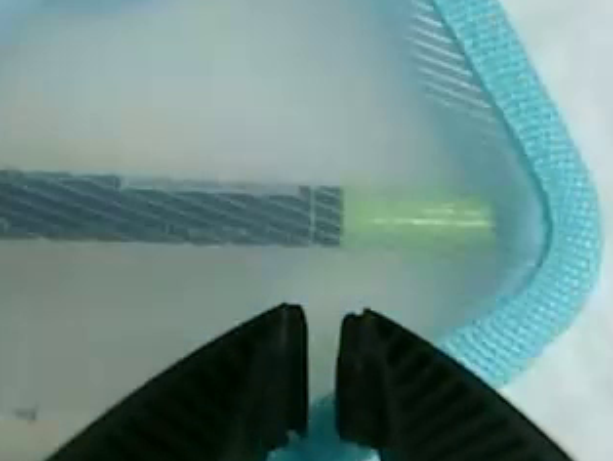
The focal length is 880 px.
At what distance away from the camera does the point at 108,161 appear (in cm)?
16.3

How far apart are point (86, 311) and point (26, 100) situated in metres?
0.043

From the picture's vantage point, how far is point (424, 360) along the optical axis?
0.384 feet

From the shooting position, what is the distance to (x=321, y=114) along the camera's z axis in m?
0.164

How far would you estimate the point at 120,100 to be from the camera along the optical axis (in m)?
0.166

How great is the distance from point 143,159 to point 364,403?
68mm

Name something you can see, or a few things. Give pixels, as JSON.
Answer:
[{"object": "green pen", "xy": [108, 208]}]

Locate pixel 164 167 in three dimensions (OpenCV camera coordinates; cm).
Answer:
(-2.6, -1.2, 16.3)

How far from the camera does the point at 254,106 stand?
0.539 ft

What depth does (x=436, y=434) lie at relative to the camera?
0.331ft

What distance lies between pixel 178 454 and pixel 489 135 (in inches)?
3.43

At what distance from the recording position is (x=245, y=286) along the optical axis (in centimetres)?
15.5

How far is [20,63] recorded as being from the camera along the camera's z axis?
0.167 metres

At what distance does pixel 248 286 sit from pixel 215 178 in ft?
0.071

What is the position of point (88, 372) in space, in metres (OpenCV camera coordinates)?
(-0.036, 0.023, 0.150)
